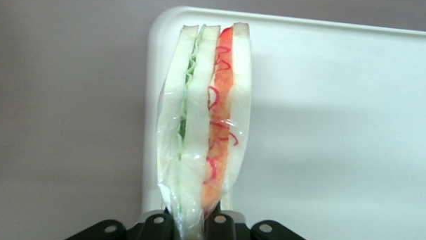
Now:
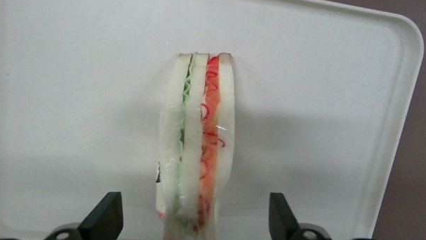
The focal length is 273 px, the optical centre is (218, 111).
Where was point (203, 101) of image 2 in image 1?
moved
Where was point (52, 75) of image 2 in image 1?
hidden
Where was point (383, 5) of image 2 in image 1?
out of view
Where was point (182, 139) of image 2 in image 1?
moved
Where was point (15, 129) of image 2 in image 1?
hidden
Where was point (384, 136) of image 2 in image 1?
out of view
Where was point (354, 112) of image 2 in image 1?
out of view
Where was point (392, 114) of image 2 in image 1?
out of view
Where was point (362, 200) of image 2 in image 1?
out of view
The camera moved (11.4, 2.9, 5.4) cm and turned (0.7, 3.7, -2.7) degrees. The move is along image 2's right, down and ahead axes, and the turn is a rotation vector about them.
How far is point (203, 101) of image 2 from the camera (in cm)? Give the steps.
In image 1: it moved, so can't triangulate
Depth ≈ 18.9 cm
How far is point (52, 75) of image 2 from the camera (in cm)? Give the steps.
In image 1: hidden, so can't triangulate
Depth ≈ 23.3 cm
